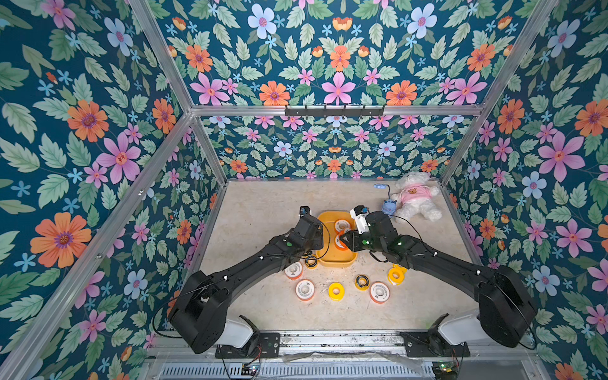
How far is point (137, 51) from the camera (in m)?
0.70
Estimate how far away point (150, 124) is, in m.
0.77
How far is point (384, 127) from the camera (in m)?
1.03
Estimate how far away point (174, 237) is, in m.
0.89
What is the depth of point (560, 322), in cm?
66.7
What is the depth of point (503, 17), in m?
0.72
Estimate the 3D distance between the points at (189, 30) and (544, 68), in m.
1.12
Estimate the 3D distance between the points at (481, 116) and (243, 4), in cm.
96.0
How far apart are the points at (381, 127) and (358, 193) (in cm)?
33.3
